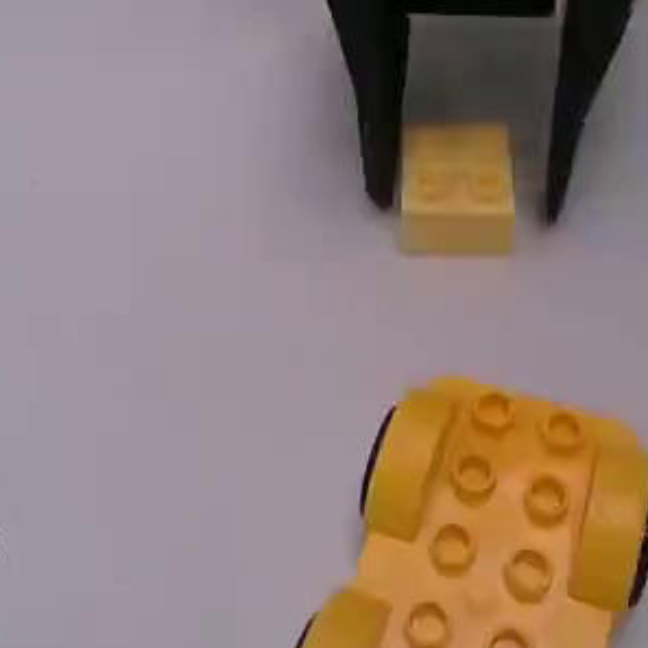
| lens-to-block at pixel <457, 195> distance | 25 cm. |
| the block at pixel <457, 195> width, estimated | 3 cm. |
